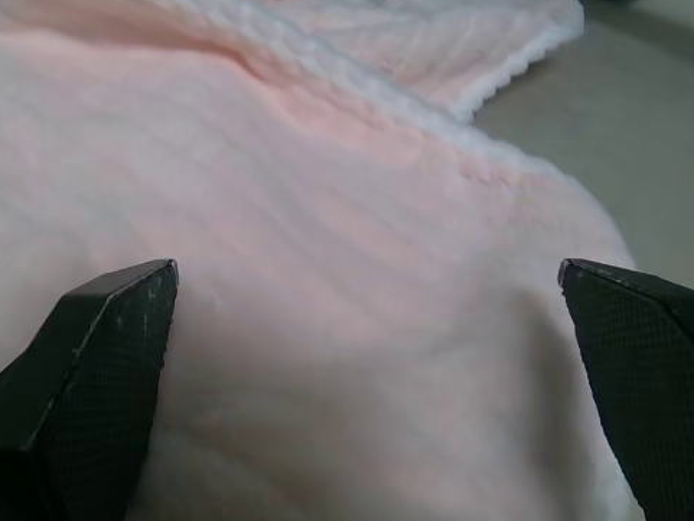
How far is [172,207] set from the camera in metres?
0.116

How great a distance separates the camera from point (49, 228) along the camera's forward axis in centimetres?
11.0

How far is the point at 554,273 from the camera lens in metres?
0.129

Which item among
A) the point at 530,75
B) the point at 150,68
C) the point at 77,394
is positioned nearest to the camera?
the point at 77,394

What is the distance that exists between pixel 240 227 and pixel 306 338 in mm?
28

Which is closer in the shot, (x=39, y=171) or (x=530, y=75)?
(x=39, y=171)

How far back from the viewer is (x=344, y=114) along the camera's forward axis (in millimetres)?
149

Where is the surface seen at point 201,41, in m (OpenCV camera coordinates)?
(-0.039, -0.059, 0.149)

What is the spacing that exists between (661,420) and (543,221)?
7.0 cm

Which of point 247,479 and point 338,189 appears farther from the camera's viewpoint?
point 338,189

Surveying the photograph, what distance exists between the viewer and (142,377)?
0.272 ft

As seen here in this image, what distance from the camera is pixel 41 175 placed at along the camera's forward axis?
119 millimetres

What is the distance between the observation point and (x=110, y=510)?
71 mm

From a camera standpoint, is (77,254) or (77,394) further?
(77,254)

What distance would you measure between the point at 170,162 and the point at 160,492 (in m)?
0.070

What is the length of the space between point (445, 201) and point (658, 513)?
0.268 ft

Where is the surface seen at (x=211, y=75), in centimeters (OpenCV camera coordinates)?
(-3.6, -4.9, 14.7)

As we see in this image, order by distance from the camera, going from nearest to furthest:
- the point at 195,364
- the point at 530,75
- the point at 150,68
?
the point at 195,364 → the point at 150,68 → the point at 530,75

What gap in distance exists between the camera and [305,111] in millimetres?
149

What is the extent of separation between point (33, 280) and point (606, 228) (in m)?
0.127

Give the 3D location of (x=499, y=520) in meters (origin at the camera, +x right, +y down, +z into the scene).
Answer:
(0.025, 0.043, 0.097)

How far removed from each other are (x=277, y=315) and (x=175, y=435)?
2.9 cm

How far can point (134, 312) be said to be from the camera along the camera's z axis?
0.266 ft
